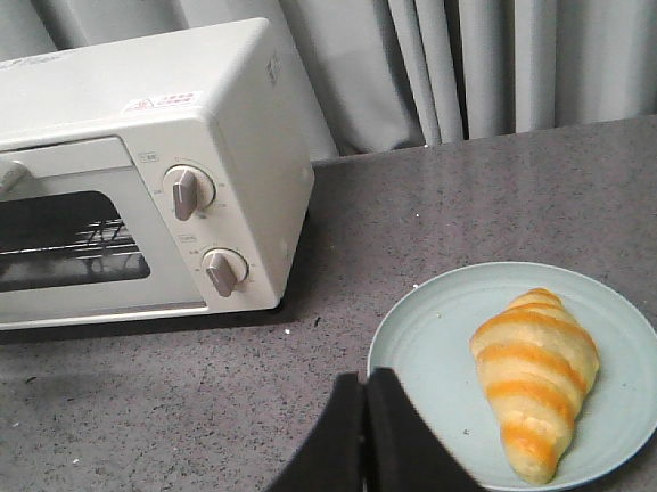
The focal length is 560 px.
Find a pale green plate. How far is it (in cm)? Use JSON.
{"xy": [421, 338], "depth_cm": 44.4}
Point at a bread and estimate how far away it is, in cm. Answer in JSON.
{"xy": [538, 361], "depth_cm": 35.8}
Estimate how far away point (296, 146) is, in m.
0.556
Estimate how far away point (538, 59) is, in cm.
63.7
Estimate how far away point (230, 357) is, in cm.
47.5
